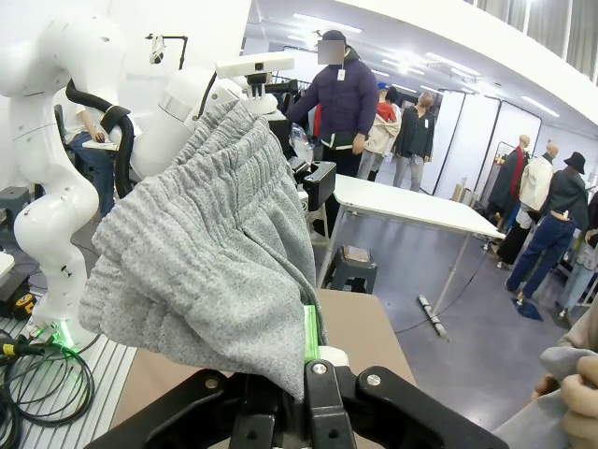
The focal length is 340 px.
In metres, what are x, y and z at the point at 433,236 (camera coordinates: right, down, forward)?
(1.691, -0.003, 4.065)

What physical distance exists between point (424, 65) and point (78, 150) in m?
5.595

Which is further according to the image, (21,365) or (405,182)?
(405,182)

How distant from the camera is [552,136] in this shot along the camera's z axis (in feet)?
14.769

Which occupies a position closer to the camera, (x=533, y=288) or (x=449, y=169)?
(x=533, y=288)

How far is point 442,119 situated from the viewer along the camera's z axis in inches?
222.85

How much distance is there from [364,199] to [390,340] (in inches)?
45.91

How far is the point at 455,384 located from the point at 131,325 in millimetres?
2148

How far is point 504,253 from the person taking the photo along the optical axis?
3530 millimetres

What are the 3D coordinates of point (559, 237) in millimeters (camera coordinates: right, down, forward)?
(2399, 6, 2484)

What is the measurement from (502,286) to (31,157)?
3791mm

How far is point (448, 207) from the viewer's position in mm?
2165

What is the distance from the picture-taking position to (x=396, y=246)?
3.562 meters

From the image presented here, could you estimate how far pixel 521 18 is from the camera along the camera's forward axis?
9.544ft

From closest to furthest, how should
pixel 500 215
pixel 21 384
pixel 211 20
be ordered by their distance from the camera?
pixel 21 384 < pixel 211 20 < pixel 500 215

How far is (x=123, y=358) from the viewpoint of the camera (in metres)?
0.727

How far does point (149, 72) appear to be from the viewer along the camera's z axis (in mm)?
3173

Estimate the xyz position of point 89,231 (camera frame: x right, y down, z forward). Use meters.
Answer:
(-1.759, -0.042, 2.489)

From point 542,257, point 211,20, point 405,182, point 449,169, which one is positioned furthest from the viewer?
point 449,169

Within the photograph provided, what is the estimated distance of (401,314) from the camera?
2.406 metres

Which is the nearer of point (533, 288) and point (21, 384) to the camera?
point (21, 384)

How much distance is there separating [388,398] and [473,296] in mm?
3183

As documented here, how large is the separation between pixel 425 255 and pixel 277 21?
4.260 m
